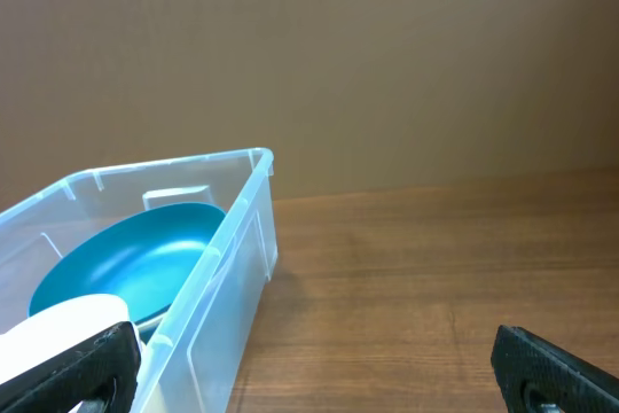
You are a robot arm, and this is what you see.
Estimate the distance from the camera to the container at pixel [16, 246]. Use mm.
377
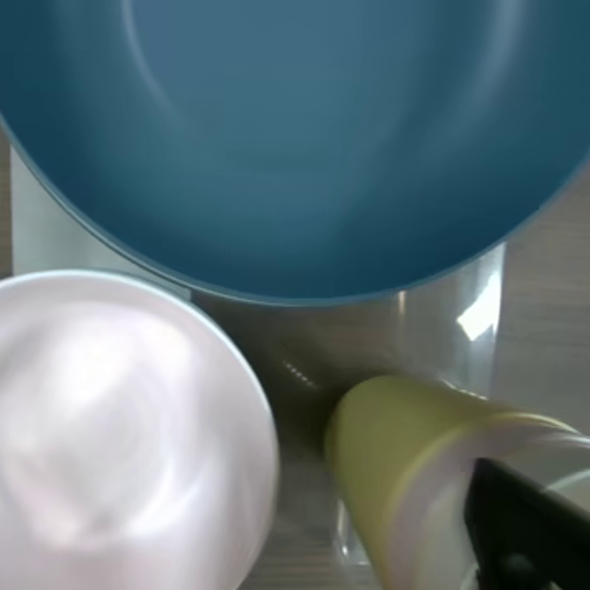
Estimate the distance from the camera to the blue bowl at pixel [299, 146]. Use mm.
209
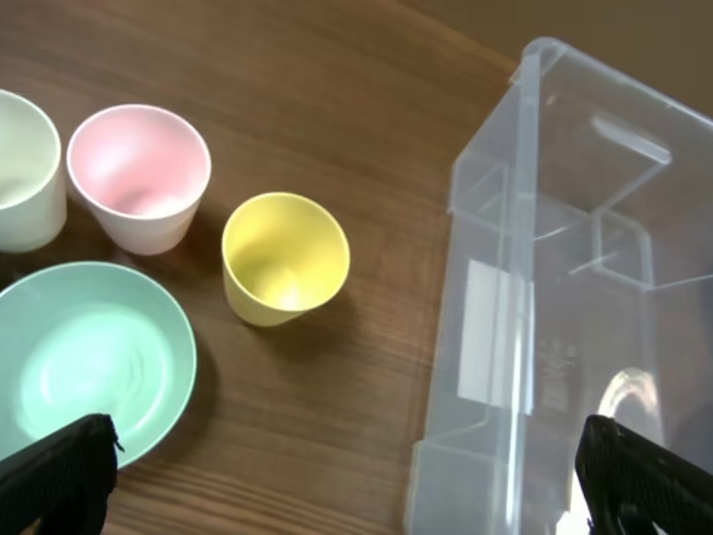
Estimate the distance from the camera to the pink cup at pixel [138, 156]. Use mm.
320
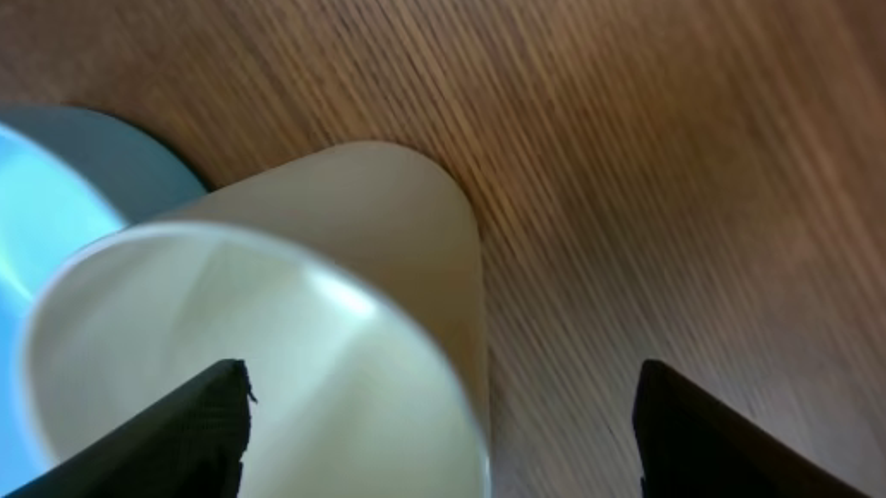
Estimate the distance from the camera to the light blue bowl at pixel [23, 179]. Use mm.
177
